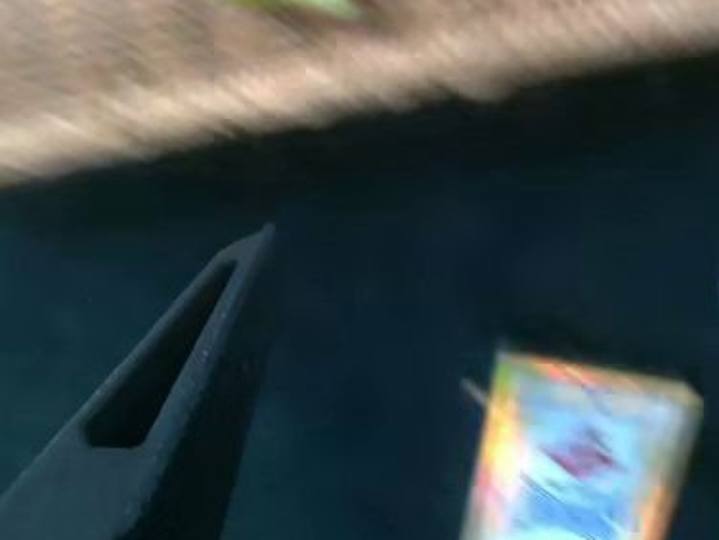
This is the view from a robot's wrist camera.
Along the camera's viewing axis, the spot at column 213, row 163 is 21.5 centimetres out.
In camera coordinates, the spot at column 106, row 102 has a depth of 21.3 centimetres.
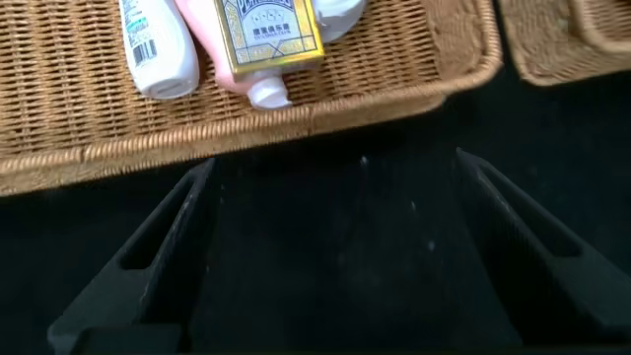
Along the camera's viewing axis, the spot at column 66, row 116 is 23.0 centimetres out.
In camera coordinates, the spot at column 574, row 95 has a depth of 29.7 centimetres.
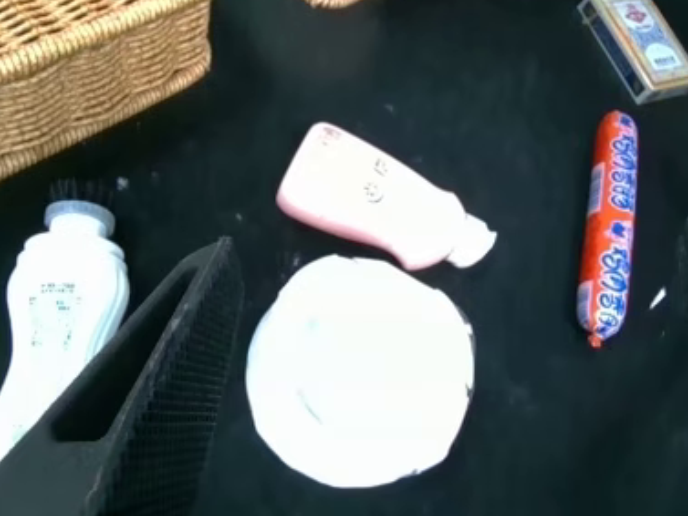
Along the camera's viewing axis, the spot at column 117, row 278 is 24.9 centimetres out.
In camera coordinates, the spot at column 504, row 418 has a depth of 29.6 centimetres.
